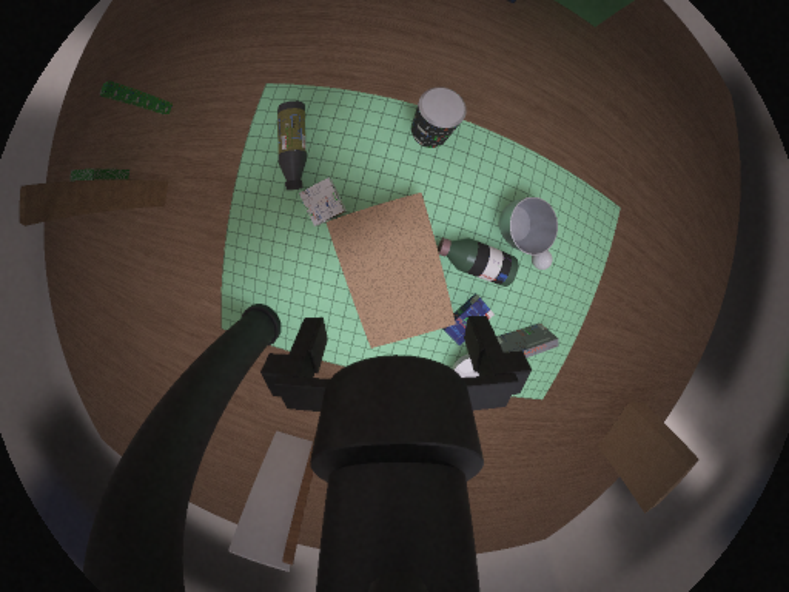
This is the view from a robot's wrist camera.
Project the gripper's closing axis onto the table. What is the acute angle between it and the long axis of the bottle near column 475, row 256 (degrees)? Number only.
18
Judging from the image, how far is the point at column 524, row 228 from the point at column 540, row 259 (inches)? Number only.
2.6
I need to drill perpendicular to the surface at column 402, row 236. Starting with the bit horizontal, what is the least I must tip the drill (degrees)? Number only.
90
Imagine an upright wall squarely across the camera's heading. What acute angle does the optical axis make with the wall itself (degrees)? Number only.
18
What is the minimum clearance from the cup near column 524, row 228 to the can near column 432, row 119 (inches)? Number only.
5.9
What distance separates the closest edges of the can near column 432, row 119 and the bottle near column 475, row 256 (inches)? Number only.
6.3
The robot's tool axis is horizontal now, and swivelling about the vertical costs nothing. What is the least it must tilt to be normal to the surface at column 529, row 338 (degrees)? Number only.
0
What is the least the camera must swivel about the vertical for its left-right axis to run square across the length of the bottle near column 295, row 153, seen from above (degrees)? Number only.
1
